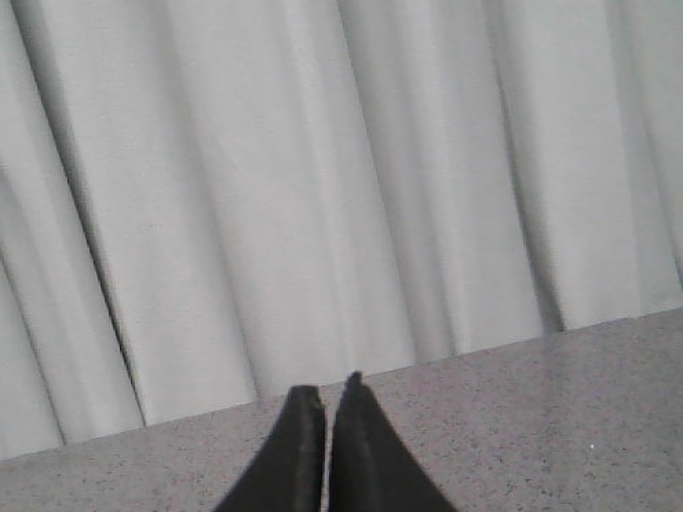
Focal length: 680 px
**Question:** Say how far the spot at pixel (251, 124) is from the spot at pixel (94, 2). I need it in inches. Tell me briefly.
**Answer:** It's about 6.3in.

**Question:** What's the length of the vector from the spot at pixel (106, 3) to the spot at pixel (562, 24)? I need it in inches. Tell me briefly.
**Answer:** I'd say 15.6in.

**Question:** What is the true 3D distance from the spot at pixel (112, 6) to the spot at pixel (475, 28)? I need it in inches. Tell me briefly.
**Answer:** They're about 12.6in apart.

**Question:** From this vantage point, how far off is the spot at pixel (331, 158)? I need it in inches. Tell me briefly.
**Answer:** Looks like 23.5in.

**Question:** I need to know: is the spot at pixel (475, 28) nearer the camera than the spot at pixel (94, 2) is?
**Answer:** no

**Question:** What depth does the camera see the spot at pixel (112, 6) at? I need it in inches. Tell me briefly.
**Answer:** Its depth is about 21.6in.

**Question:** What's the depth of the spot at pixel (562, 24) in this frame? I need it in inches. Tell me briefly.
**Answer:** Roughly 24.3in from the viewpoint.

**Question:** What's the distance from my viewpoint to the spot at pixel (106, 3)? I need it in inches. Tell me briefly.
**Answer:** Approximately 21.5in.

